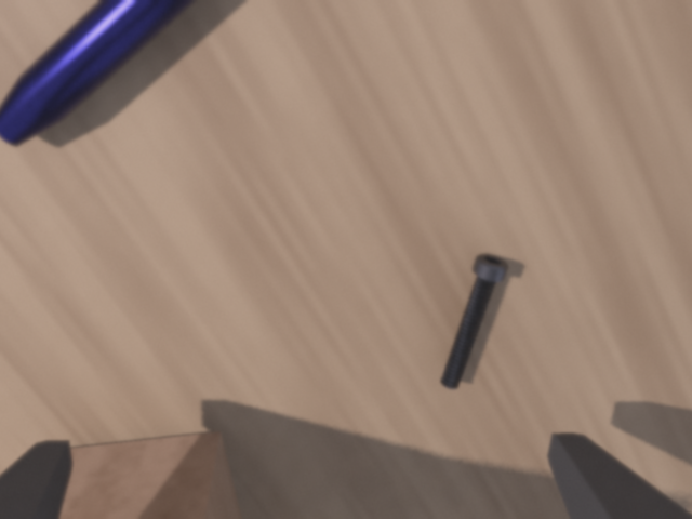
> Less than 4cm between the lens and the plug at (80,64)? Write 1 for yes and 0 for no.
0
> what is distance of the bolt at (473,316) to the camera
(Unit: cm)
10.7cm
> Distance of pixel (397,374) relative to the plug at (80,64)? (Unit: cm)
6.3cm
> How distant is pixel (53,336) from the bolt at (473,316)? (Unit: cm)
6.2cm
